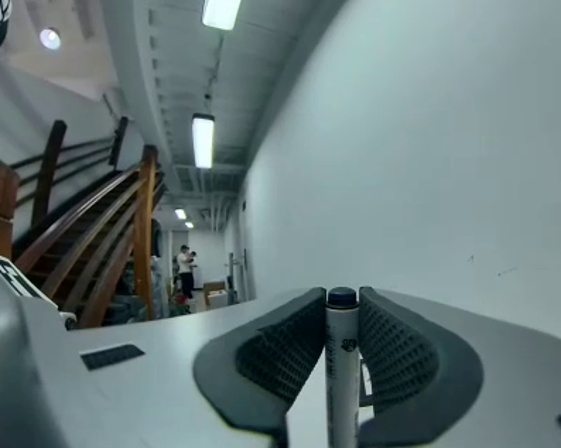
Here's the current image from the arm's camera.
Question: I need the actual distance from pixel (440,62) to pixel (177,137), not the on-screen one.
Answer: 3.175 metres.

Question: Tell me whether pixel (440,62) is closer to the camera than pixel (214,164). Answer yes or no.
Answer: Yes.

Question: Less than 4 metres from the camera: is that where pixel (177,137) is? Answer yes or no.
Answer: Yes.

